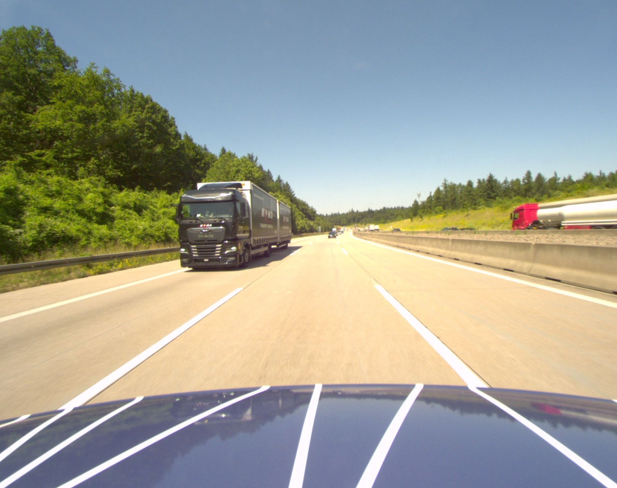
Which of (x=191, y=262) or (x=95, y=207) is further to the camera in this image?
(x=95, y=207)

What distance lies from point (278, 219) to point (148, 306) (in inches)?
607

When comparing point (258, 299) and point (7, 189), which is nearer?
point (258, 299)

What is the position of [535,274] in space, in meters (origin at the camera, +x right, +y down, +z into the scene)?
(6.76, 0.91, 8.66)

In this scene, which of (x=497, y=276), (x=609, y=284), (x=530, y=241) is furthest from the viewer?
(x=530, y=241)

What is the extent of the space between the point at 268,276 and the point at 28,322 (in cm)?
649

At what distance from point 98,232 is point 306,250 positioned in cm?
1447

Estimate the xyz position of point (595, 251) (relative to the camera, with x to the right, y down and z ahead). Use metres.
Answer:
(8.17, 0.20, 8.21)

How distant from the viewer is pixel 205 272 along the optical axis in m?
13.1

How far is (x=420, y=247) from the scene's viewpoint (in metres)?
20.0

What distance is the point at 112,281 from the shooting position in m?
11.5

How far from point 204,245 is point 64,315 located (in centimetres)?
577

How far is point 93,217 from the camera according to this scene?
66.3 feet

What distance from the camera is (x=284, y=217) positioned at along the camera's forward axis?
25118 millimetres

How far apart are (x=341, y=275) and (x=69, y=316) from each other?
776 centimetres

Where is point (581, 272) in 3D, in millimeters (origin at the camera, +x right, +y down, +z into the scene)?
(6762, 702, 7162)

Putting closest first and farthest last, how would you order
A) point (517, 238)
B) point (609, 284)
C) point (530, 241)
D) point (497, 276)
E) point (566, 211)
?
point (609, 284) < point (497, 276) < point (530, 241) < point (517, 238) < point (566, 211)

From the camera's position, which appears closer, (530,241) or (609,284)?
(609,284)

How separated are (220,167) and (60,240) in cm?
3317

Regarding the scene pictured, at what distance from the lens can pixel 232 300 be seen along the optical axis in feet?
25.5

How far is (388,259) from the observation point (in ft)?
53.2

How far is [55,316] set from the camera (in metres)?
6.70

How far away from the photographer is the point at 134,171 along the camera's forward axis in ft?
134
